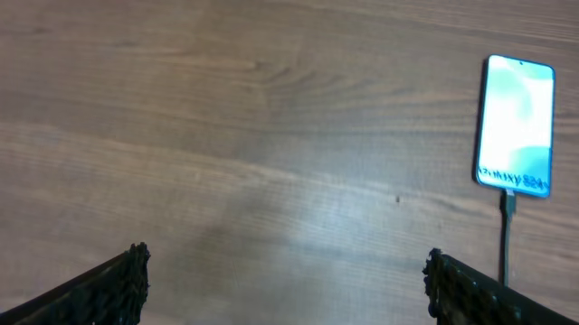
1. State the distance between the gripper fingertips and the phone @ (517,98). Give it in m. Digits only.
0.357
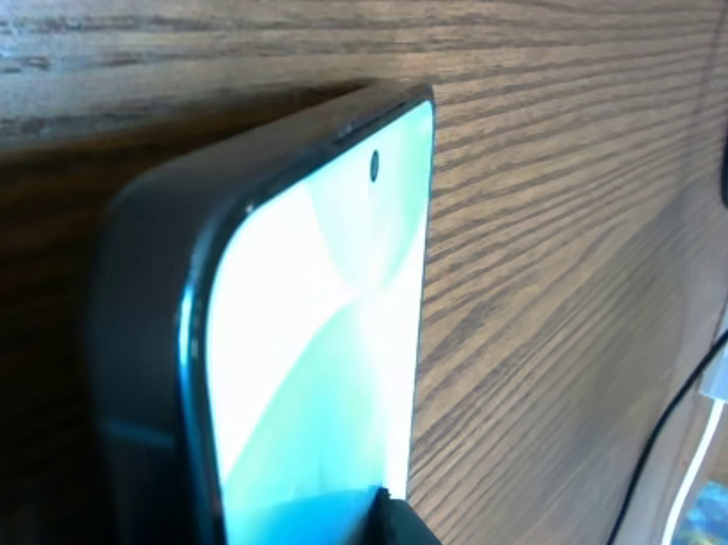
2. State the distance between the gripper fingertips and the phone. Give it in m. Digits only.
0.053
